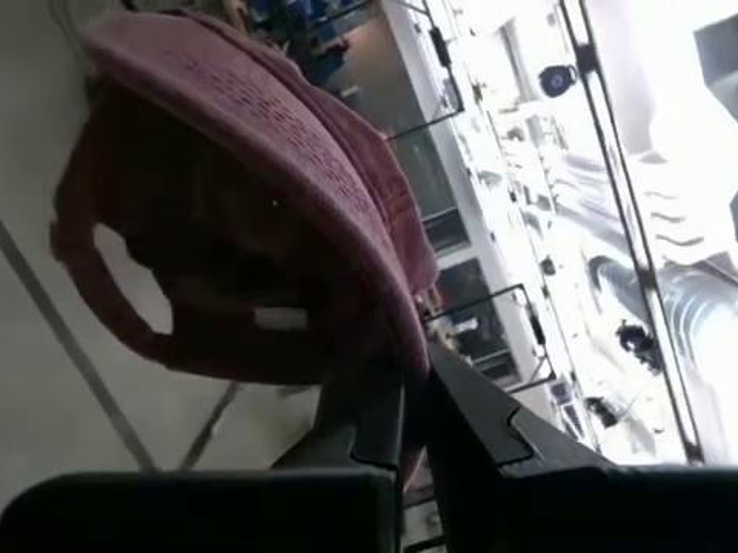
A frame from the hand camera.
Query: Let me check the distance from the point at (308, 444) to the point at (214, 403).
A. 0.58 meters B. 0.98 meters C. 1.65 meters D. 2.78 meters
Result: D. 2.78 meters
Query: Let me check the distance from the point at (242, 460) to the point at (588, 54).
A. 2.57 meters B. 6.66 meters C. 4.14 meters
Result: A. 2.57 meters
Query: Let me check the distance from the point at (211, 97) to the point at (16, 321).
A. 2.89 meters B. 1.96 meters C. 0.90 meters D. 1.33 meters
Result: B. 1.96 meters
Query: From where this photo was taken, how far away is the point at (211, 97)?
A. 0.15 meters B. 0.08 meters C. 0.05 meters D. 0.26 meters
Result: B. 0.08 meters
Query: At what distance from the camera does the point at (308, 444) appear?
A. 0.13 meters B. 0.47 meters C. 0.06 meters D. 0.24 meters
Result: C. 0.06 meters
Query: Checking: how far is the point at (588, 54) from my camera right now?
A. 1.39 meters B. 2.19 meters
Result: B. 2.19 meters
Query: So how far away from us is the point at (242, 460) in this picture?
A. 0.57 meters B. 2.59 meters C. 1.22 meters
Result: B. 2.59 meters
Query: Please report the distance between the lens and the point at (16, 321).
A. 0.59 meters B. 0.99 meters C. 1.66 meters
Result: C. 1.66 meters
